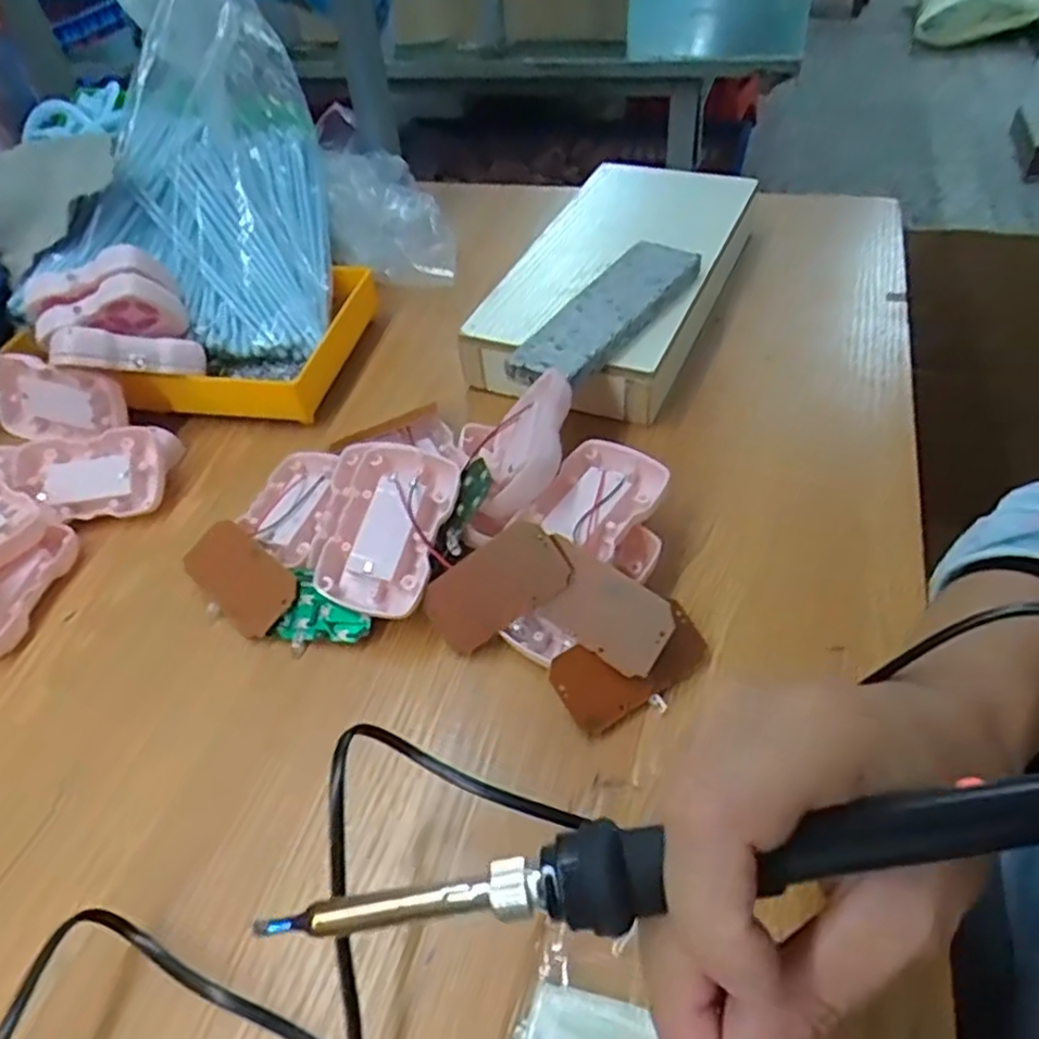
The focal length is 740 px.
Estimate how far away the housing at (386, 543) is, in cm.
38.1
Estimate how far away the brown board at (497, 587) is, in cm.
35.4
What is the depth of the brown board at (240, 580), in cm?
39.4
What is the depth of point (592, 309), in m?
0.457
